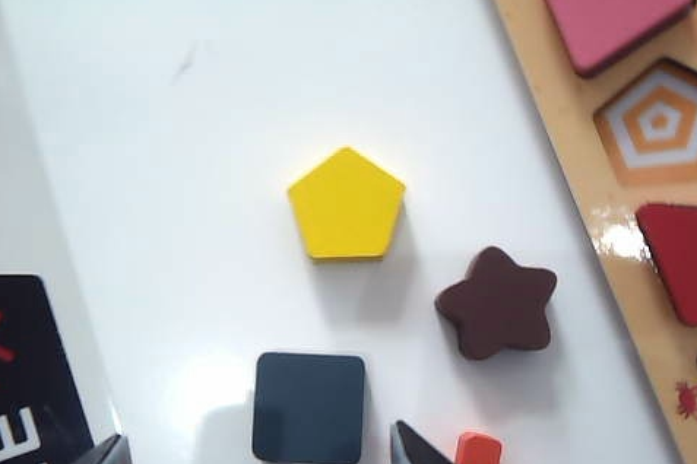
> As a diptych made by cutting this image in two, which panel omits the brown star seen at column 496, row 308, right or left?
Left.
> Suppose someone nudged the brown star farther from the gripper. In the camera's view, would it shift right or left?
Right.
